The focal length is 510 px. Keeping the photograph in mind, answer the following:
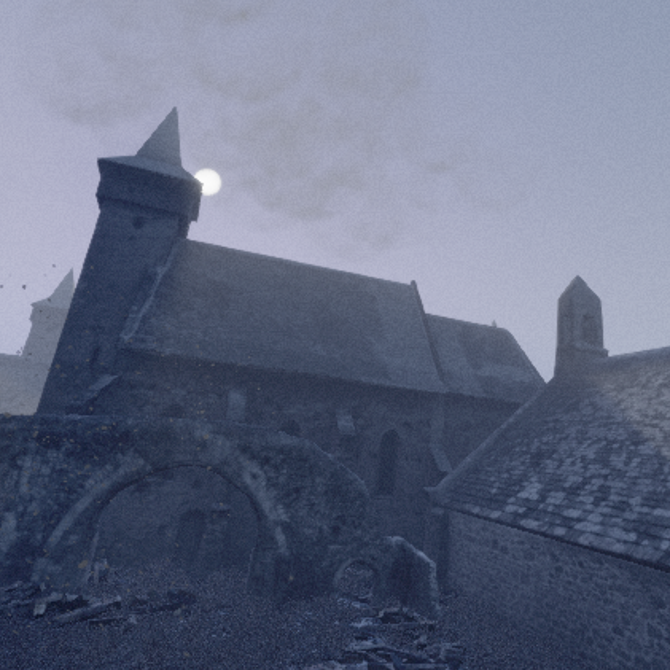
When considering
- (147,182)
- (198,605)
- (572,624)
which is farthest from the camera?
(147,182)

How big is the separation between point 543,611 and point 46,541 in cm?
1312

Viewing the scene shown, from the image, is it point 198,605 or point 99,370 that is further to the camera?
point 99,370

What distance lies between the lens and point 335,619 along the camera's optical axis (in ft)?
46.0

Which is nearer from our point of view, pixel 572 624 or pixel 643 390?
pixel 572 624

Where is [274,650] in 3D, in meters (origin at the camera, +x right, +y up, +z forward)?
(-1.19, -6.63, 12.06)

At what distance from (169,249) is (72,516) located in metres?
12.2

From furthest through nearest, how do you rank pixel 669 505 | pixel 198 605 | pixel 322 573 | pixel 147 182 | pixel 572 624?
pixel 147 182 → pixel 322 573 → pixel 198 605 → pixel 572 624 → pixel 669 505

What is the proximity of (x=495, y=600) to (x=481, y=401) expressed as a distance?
9.47 m

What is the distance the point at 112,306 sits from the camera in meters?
22.4

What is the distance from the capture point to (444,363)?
81.5ft

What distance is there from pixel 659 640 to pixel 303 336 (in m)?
15.9

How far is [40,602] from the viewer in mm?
13384

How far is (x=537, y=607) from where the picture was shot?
14.2m

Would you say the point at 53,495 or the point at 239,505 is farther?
the point at 239,505

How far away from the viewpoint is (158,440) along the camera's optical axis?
51.9ft

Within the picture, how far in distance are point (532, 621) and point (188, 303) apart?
16.7m

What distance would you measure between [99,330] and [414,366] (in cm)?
1339

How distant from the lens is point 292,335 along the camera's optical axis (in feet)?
74.5

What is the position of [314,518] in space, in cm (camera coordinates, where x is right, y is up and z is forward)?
(-50, -537, 1623)

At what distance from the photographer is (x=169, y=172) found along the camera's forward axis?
2383 centimetres

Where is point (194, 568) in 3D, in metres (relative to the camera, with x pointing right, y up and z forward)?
(-4.67, -7.92, 19.45)

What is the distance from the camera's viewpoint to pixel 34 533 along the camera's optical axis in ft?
49.0
